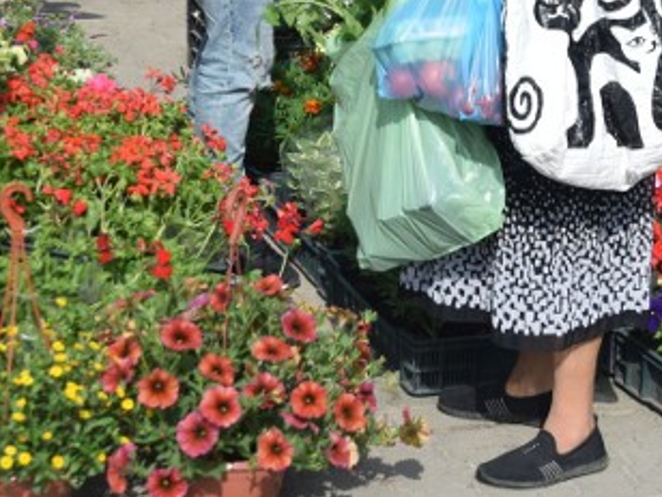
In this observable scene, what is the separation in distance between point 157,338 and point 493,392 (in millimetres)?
1036

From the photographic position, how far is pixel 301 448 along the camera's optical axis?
3.91m

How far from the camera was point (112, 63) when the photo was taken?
6.93 m

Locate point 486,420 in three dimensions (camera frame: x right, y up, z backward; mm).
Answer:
(374, -412, -4650)

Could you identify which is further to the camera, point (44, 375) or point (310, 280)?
point (310, 280)

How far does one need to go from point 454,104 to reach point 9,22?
8.77 feet

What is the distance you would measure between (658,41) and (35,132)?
1.81 metres

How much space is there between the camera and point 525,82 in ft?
12.8

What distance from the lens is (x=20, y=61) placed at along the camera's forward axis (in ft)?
19.5

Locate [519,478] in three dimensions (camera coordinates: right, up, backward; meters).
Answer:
(0.42, -0.51, -4.30)

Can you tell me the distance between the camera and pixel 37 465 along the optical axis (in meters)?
3.80

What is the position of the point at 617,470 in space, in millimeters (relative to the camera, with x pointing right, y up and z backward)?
(657, -506, -4442)

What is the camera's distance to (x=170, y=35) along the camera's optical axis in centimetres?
817

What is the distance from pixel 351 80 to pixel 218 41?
31.1 inches

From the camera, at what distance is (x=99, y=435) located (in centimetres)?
387

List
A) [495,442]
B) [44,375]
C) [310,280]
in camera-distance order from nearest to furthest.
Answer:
[44,375], [495,442], [310,280]

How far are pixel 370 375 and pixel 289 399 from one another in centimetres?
29

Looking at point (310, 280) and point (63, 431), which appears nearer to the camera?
point (63, 431)

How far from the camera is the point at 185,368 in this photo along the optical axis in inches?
156

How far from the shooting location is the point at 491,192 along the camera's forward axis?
4086mm

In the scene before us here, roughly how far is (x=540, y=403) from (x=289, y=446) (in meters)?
0.96

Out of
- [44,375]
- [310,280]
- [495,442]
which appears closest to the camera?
[44,375]

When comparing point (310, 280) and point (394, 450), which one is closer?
point (394, 450)
